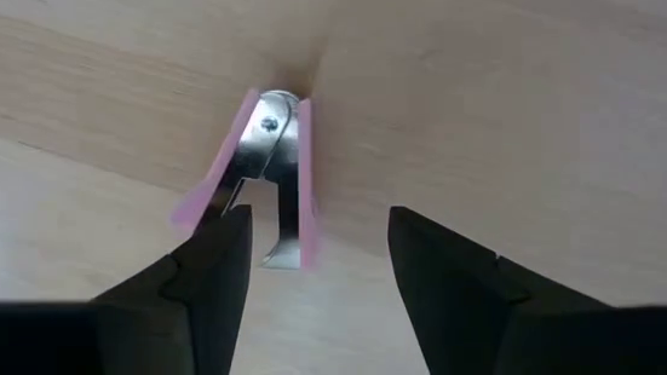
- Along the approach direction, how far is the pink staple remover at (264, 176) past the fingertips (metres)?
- 0.017 metres.
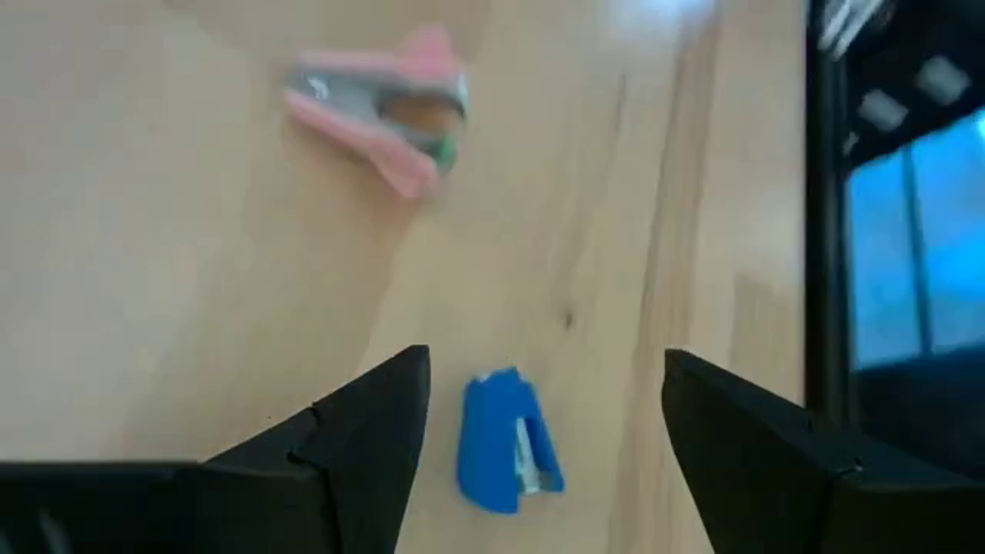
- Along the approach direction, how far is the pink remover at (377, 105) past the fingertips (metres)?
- 0.078 metres.
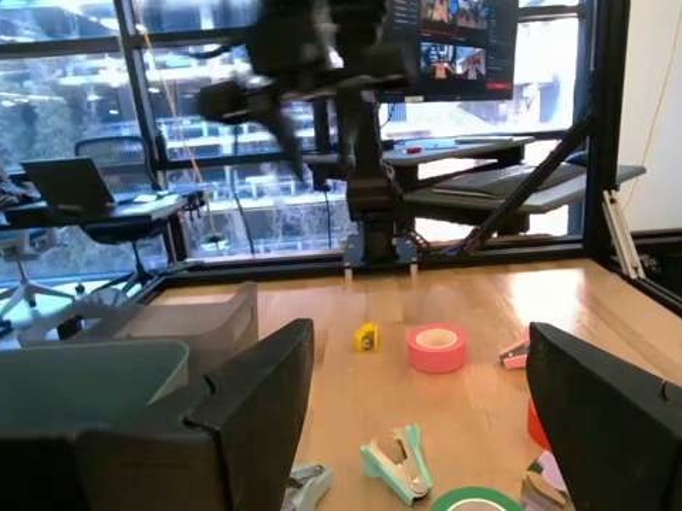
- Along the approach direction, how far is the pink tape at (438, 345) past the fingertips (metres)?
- 0.331 metres.
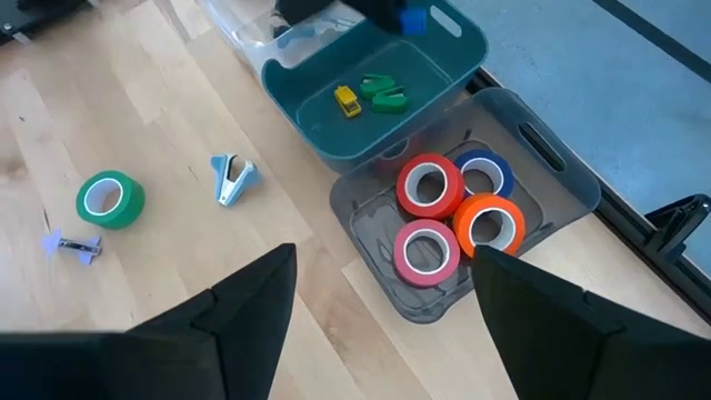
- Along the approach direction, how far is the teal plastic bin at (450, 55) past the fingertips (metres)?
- 0.337 metres.
